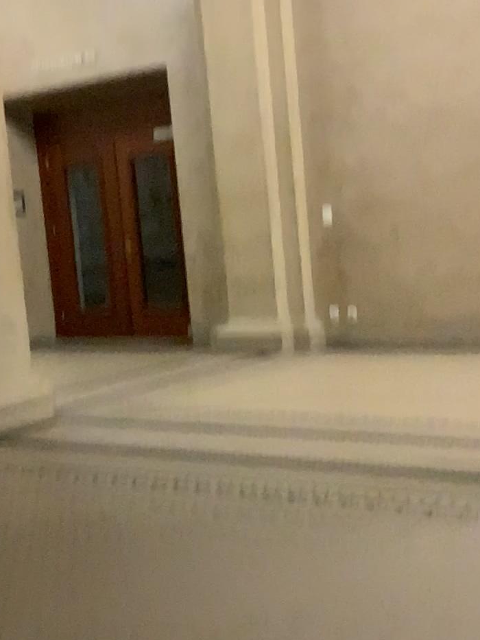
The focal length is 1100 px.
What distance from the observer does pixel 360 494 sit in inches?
175

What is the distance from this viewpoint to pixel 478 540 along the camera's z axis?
3716mm

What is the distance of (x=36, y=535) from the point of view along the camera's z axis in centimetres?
418

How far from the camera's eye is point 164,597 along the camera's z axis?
3372mm

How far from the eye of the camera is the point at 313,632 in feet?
9.79
